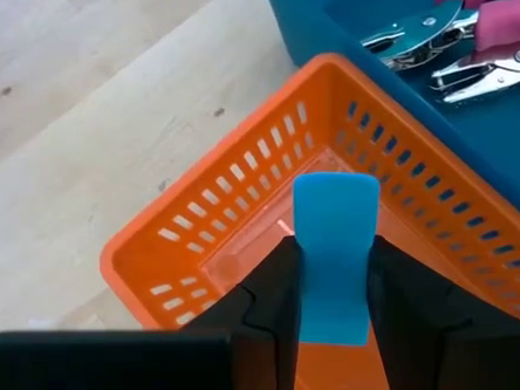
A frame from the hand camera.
- fingers to the pink pliers at (517, 57) forward along the approach axis: 10 cm
- Euclidean distance to the orange tray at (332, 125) from fingertips: 8 cm
- finger alignment to the pink pliers at (517, 57): 10 cm to the right, 5 cm up
- the light-blue eraser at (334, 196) z-depth: 9 cm
